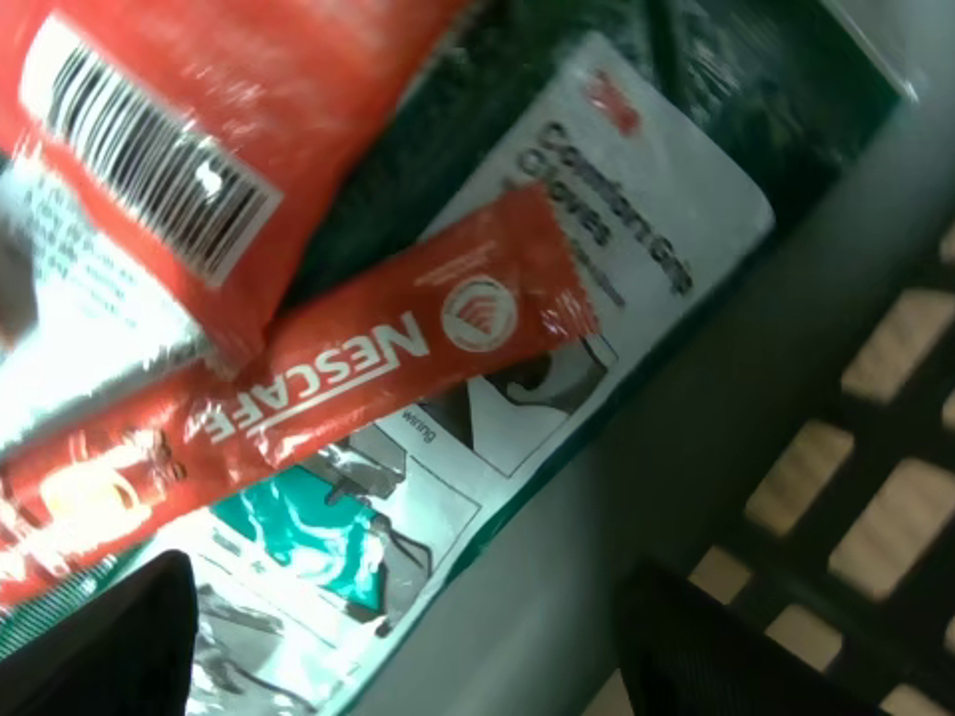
The barcode at pixel (x=186, y=187) has a depth from the camera of 106 mm.
distance from the barcode at pixel (x=186, y=187) to the red packet at pixel (x=472, y=305) is roughly 58 mm
Measured from the camera, the red packet at pixel (x=472, y=305) is 130 mm away.
In the real world, the longest dimension of the barcode at pixel (x=186, y=187) is about 44 mm.
